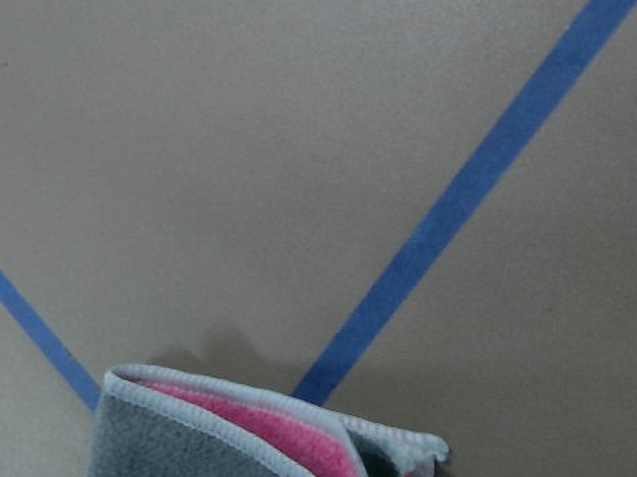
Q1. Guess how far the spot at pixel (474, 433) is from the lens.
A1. Estimated at 172 mm.

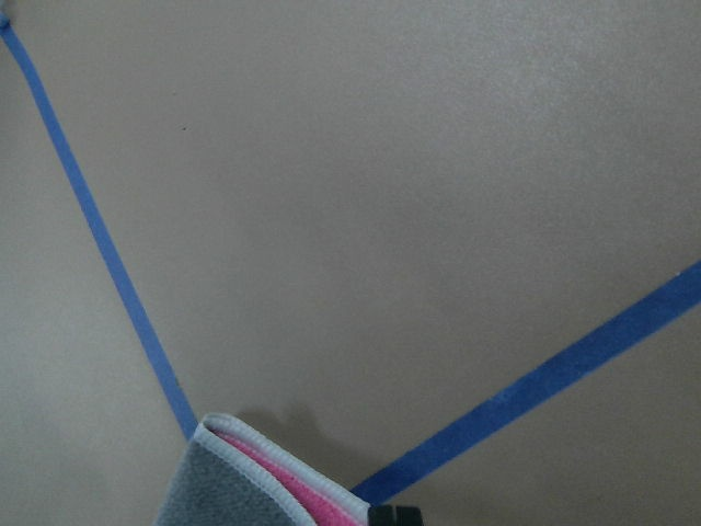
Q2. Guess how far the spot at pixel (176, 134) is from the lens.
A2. Estimated at 251 mm.

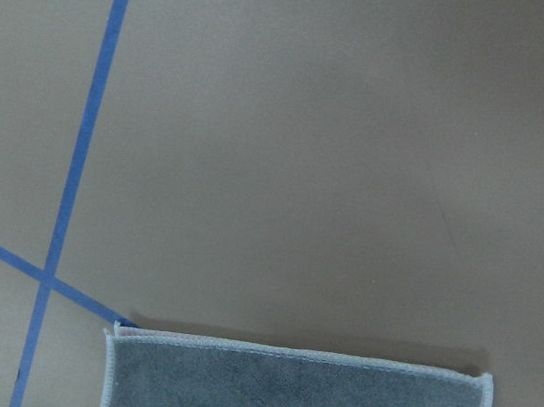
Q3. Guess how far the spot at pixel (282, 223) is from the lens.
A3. Estimated at 254 mm.

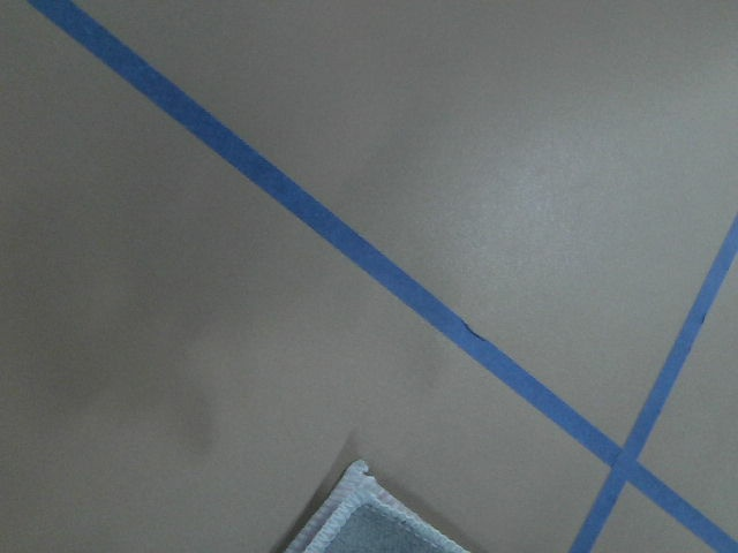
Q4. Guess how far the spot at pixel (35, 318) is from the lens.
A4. Estimated at 179 mm.

